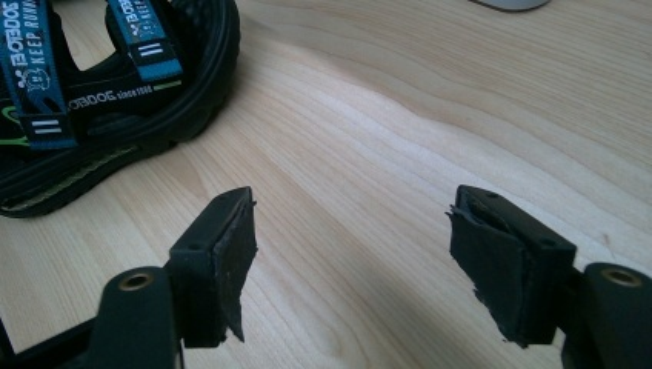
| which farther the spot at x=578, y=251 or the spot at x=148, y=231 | spot at x=148, y=231 |
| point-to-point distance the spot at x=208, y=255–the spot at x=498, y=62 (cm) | 17.8 |
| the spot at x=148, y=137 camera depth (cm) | 18.5 |
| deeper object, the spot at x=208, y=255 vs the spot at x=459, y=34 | spot at x=459, y=34 |
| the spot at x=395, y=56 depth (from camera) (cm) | 19.3 |
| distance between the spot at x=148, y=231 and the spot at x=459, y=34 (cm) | 20.5 |
